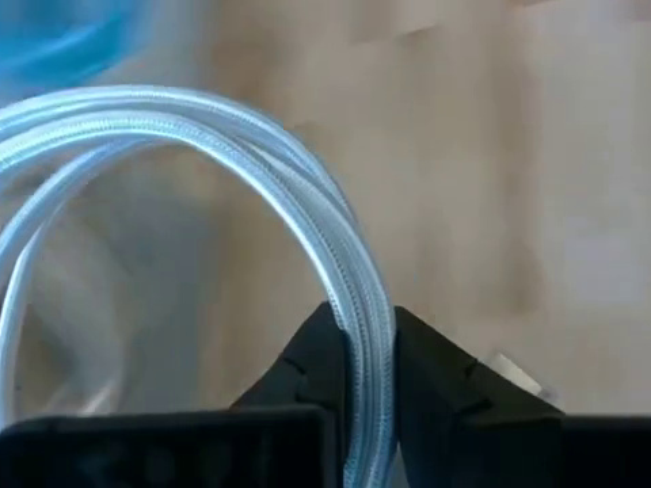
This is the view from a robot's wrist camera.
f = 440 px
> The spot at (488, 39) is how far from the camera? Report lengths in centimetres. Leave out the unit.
26.4
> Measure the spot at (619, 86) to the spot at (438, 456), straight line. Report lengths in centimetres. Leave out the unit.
25.4
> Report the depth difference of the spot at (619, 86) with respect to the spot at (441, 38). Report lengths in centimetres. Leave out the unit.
-3.7
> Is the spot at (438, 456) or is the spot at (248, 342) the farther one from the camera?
spot at (248, 342)
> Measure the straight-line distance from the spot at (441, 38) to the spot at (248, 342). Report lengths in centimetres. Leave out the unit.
23.5
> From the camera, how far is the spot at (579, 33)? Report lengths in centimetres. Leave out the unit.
24.6
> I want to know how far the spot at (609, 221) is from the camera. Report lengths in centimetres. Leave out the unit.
23.4
